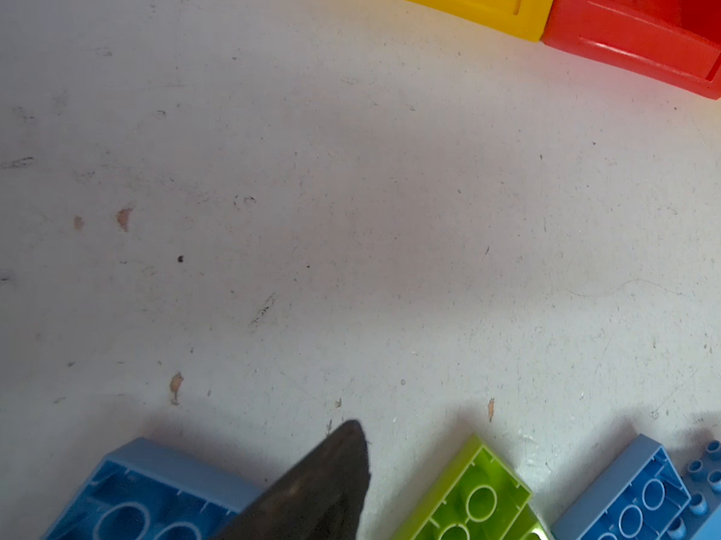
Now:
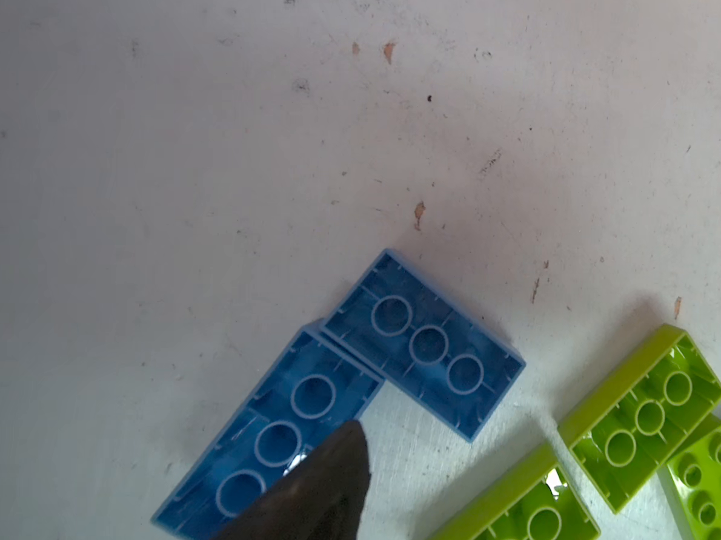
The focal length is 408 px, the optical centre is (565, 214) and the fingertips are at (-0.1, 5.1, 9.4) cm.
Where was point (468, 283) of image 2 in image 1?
[245, 446]
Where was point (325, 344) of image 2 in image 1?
out of view
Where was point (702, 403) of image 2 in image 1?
[510, 510]
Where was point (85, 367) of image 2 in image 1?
out of view
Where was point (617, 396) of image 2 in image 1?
[417, 529]
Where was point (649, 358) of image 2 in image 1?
[449, 480]
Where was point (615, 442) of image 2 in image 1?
out of view
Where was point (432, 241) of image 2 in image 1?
[195, 413]
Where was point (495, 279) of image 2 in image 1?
[279, 434]
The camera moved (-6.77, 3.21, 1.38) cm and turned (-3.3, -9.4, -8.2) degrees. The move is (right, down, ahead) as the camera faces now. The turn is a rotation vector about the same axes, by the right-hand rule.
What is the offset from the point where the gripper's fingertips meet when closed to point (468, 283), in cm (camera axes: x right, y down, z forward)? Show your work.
In image 1: (245, 446)
Lens distortion: small
Without the rotation = (245, 446) rotated by (3.3, 9.4, 8.2) degrees = (324, 357)
Parallax in x = 324 − 468 = -144 px
Pixels from centre = 324 − 565 = -241 px
Depth = (focal length × move right − pixels from centre × move ahead) / parallax = (408 × (-6.77) − (-241) × 1.38) / (-144) = (-2762.16 − (-332.58)) / (-144) = -2429.58 / (-144) = 16.9 cm
Right of the camera ≈ -4.0 cm
Down from the camera ≈ 2.7 cm
From the fingertips = (right, down, depth) − fingertips = (-4.0, 2.7, 16.9) − (-0.1, 5.1, 9.4) = (-3.9, -2.4, 7.5) cm
Would closing now pinch that exact spot? no
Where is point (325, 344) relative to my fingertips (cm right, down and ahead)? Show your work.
In image 1: out of view, so can't triangulate
Depth ≈ 13.4 cm
Right of the camera ≈ -7.9 cm
Down from the camera ≈ 4.0 cm
From the fingertips = (right, down, depth) − fingertips = (-7.9, 4.0, 13.4) − (-0.1, 5.1, 9.4) = (-7.8, -1.1, 4.0) cm
Would closing now pinch that exact spot? no
